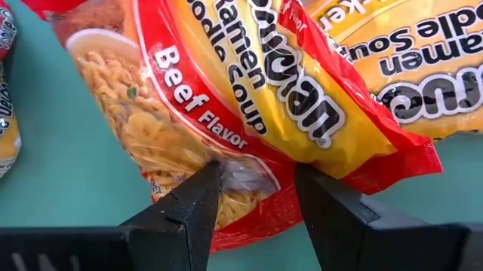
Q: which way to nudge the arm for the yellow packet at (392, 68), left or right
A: For the yellow packet at (392, 68), it's right.
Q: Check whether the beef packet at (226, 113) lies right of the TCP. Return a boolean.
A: false
